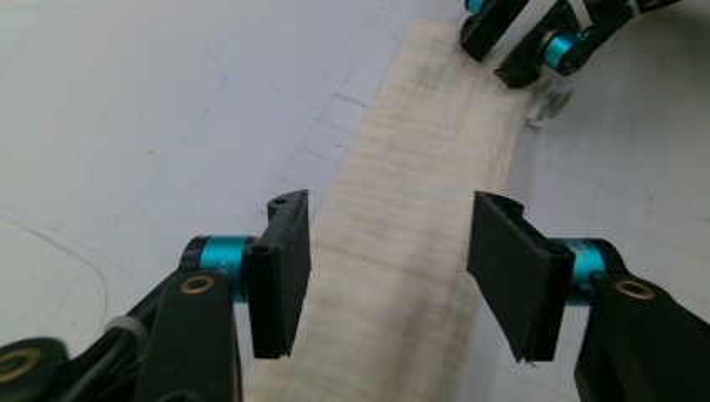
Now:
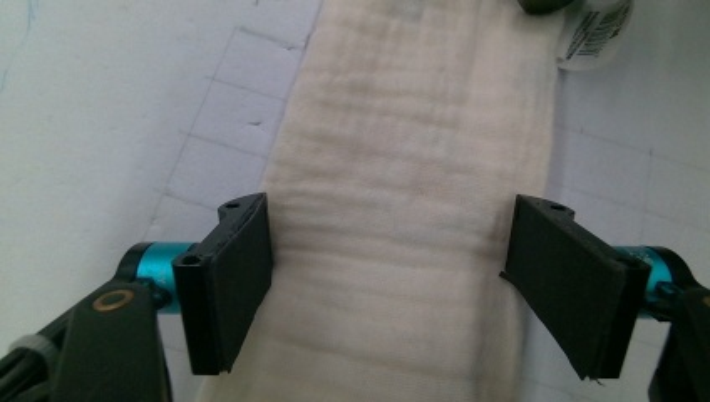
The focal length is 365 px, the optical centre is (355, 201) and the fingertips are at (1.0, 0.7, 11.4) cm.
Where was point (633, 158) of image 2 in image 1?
[585, 184]
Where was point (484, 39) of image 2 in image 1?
[476, 102]
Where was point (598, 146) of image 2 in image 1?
[559, 175]
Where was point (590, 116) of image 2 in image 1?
[554, 156]
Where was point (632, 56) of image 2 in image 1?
[584, 120]
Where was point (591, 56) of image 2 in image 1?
[552, 118]
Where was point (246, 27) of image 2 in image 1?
[338, 94]
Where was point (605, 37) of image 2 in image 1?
[561, 107]
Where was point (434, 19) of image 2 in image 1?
[445, 89]
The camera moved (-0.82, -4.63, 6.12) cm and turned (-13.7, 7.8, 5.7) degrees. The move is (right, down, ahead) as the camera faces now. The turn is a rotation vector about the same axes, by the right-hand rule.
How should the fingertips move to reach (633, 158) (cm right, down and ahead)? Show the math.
In image 1: (585, 184)
Lens distortion: small
With the camera's turn undone = (585, 184) rotated by (13.7, -7.8, -5.7) degrees = (522, 78)
Shift in x = 522 - 633 = -111 px
Pixels from centre = 522 - 355 = 167 px
Depth = (focal length * move right - pixels from centre * move ahead) / shift = (365 * (-0.82) - 167 * 6.12) / (-111) = (-299.3 - 1022.04) / (-111) = -1321.34 / (-111) = 11.9 cm
Right of the camera = (x - centre x) * depth / focal length = (633 - 355) * 11.9 / 365 = 9.1 cm
Down from the camera = (y - centre y) * depth / focal length = (158 - 201) * 11.9 / 365 = -1.4 cm
From the fingertips = (right, down, depth) - fingertips = (9.1, -1.4, 11.9) - (1.0, 0.7, 11.4) = (8.1, -2.1, 0.5) cm
Between the fingers? no
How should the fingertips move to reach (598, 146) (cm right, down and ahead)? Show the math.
In image 1: (559, 175)
Lens distortion: small
With the camera's turn undone = (559, 175) rotated by (13.7, -7.8, -5.7) degrees = (499, 71)
Shift in x = 499 - 598 = -99 px
Pixels from centre = 499 - 355 = 144 px
Depth = (focal length * move right - pixels from centre * move ahead) / shift = (365 * (-0.82) - 144 * 6.12) / (-99) = (-299.3 - 881.28) / (-99) = -1180.58 / (-99) = 11.9 cm
Right of the camera = (x - centre x) * depth / focal length = (598 - 355) * 11.9 / 365 = 7.9 cm
Down from the camera = (y - centre y) * depth / focal length = (146 - 201) * 11.9 / 365 = -1.8 cm
From the fingertips = (right, down, depth) - fingertips = (7.9, -1.8, 11.9) - (1.0, 0.7, 11.4) = (6.9, -2.5, 0.5) cm
Between the fingers? no
